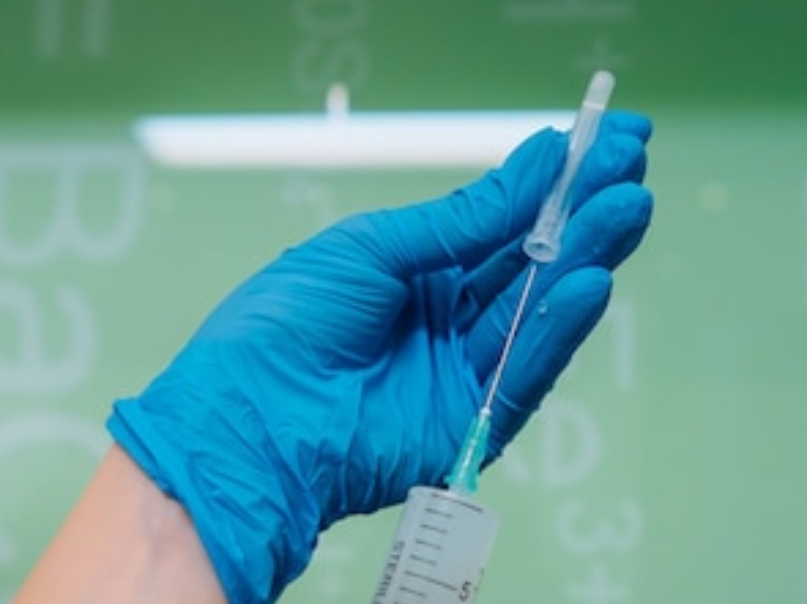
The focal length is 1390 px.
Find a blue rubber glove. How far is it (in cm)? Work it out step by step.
Location: (378, 359)
Endpoints: (181, 501), (646, 135)
Apparent size = √((646 - 181)² + (501 - 135)²) = 592 px
Real size ≈ 15.5 cm
Distance = focal length · real size / apparent size = 1390 · 15.5 / 592 = 36.4 cm
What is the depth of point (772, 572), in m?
0.479
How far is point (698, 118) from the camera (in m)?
0.504
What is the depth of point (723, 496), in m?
0.484
